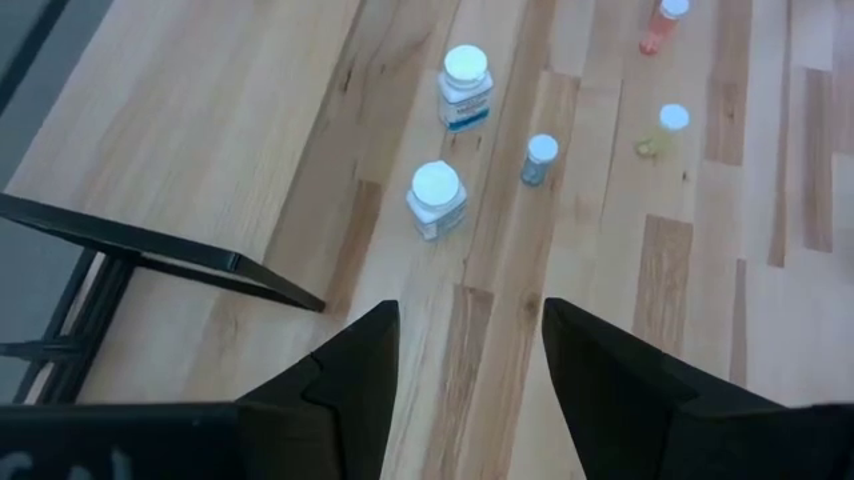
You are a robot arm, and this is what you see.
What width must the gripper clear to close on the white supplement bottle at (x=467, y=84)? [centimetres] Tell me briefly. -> About 5.0 centimeters, judging by the image.
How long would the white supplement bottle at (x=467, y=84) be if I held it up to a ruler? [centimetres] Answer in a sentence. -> I'd say 8.5 centimeters.
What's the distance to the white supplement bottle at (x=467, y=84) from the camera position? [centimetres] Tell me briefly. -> About 39.7 centimeters.
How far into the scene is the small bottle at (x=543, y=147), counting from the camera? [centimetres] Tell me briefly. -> 39.3 centimeters or so.
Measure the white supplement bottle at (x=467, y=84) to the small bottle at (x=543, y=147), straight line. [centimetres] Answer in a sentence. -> It comes to 9.1 centimeters.
